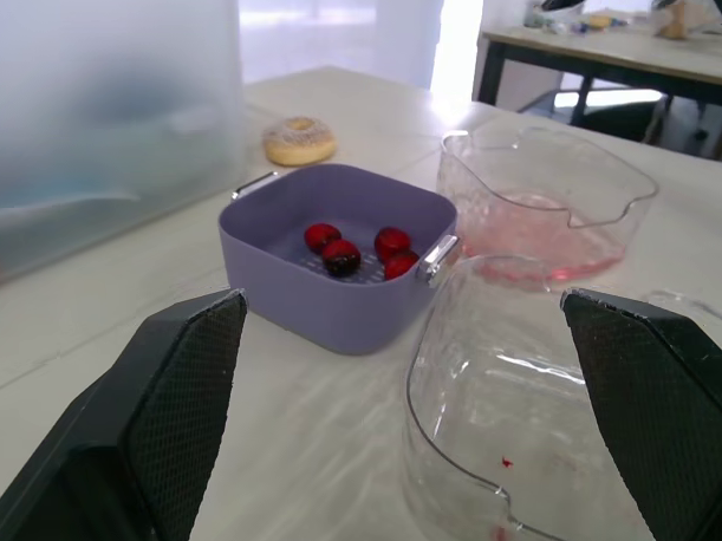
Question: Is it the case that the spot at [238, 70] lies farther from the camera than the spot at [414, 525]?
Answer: yes

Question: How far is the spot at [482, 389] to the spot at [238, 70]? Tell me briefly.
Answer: ~359 mm

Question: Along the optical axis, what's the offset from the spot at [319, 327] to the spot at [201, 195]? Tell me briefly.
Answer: The spot at [201, 195] sits 162 mm further back.

